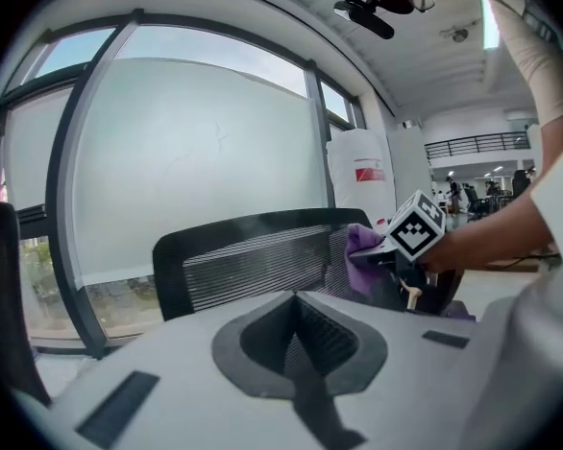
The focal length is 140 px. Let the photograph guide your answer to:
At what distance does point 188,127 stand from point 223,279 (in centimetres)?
85.4

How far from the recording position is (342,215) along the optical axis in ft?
1.164

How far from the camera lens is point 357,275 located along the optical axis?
0.303 metres

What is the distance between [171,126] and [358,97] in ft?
7.756

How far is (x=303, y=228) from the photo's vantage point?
0.299 metres

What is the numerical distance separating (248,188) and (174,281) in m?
0.736

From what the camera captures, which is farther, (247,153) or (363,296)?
(247,153)

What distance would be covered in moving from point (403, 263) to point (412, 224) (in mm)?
75

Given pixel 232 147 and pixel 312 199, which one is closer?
pixel 232 147

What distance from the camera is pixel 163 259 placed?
6.54 inches

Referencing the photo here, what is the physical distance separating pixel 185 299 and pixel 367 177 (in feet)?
2.347

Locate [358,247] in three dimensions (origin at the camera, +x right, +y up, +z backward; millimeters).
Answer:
(163, -48, -281)

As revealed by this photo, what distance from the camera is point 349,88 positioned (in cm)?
137.6

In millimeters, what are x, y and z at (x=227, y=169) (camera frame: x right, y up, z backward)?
(-311, 313, -767)

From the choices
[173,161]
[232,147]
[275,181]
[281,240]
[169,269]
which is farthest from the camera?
[275,181]

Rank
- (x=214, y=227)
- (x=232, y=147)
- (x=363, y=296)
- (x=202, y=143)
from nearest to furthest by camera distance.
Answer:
(x=214, y=227)
(x=363, y=296)
(x=202, y=143)
(x=232, y=147)

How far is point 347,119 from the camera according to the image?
153.1cm

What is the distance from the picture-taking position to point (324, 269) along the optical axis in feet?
0.989

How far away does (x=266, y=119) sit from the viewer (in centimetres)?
88.0

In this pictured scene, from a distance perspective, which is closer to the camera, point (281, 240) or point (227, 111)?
point (281, 240)

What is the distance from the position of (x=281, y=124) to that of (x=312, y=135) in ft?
1.073

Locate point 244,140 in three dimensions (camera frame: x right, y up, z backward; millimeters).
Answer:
(-236, 522, -808)

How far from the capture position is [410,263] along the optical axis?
0.186 m
